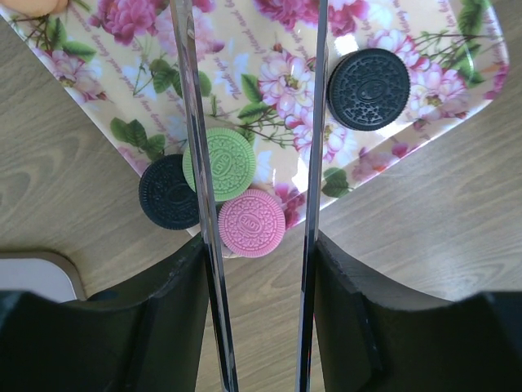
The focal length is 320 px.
To pick up the black cookie at pixel (x=369, y=85), how wide is it across? Round it.
roughly 5 centimeters
How far is it from the pink cookie at pixel (x=250, y=218) over to the floral tray at pixel (x=109, y=51)? Round it.
roughly 13 centimeters
How far away from the viewer does the floral tray at pixel (x=109, y=51) sit? Round it.
roughly 18 centimeters
